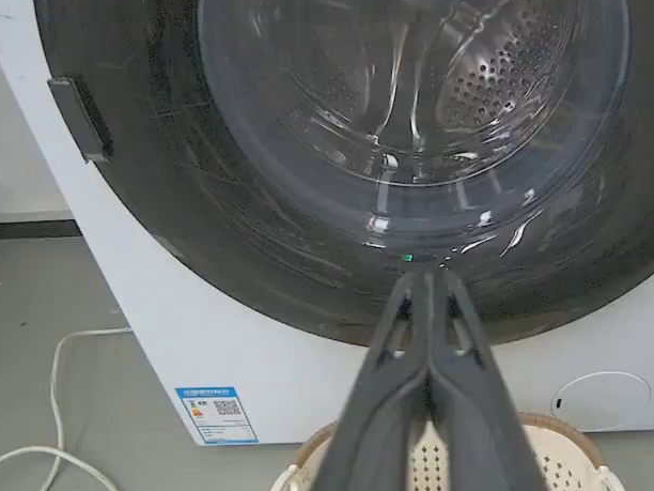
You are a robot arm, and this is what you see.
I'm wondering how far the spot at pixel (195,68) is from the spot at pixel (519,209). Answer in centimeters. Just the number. 27.9
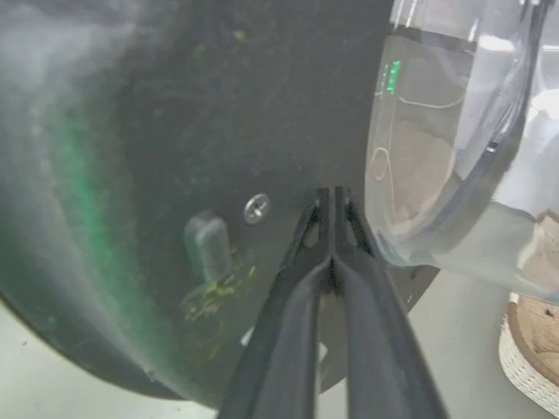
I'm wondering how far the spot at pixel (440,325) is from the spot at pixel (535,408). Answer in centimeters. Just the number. 16.2
